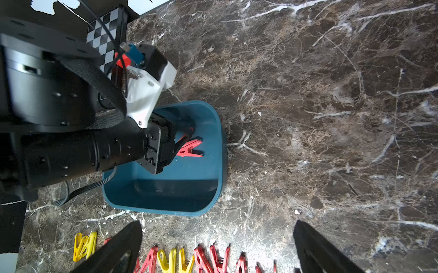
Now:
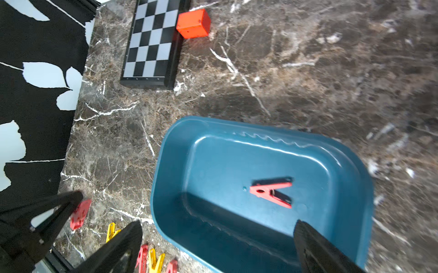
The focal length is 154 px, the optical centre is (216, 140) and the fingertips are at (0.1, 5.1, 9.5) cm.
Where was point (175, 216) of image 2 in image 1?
[127, 197]
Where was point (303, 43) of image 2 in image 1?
[196, 55]
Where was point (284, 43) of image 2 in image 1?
[186, 57]
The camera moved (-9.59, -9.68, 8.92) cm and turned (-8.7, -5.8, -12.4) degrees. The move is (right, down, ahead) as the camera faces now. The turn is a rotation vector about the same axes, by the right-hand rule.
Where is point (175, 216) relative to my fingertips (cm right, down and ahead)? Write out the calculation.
Same point in image 1: (127, 197)
Lens distortion: small
Corrected for the turn = (127, 197) rotated by (8.7, 5.8, 12.4) degrees = (142, 153)
Parallax in y = 153 - 216 = -63 px
Pixels from centre = 153 - 140 = 13 px
Depth = (focal length * move down - pixels from centre * move ahead) / parallax = (154 * (-9.68) - 13 * 8.92) / (-63) = (-1490.72 - 115.96) / (-63) = -1606.68 / (-63) = 25.5 cm
Right of the camera: about -6.7 cm
Down from the camera: about 11.9 cm
From the fingertips = (right, down, depth) - fingertips = (-6.7, 11.9, 25.5) - (0.1, 5.1, 9.5) = (-6.8, 6.8, 16.0) cm
Between the fingers? no
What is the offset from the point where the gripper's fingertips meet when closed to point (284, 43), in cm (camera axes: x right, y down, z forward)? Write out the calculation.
Same point in image 1: (186, 57)
Lens distortion: small
Corrected for the turn = (186, 57) rotated by (8.7, 5.8, 12.4) degrees = (222, 22)
Parallax in x = 222 - 284 = -62 px
Pixels from centre = 222 - 216 = 6 px
Depth = (focal length * move right - pixels from centre * move ahead) / parallax = (154 * (-9.59) - 6 * 8.92) / (-62) = (-1476.86 - 53.52) / (-62) = -1530.38 / (-62) = 24.7 cm
Right of the camera: about 11.0 cm
Down from the camera: about -14.6 cm
From the fingertips = (right, down, depth) - fingertips = (11.0, -14.6, 24.7) - (0.1, 5.1, 9.5) = (10.9, -19.7, 15.2) cm
Between the fingers? no
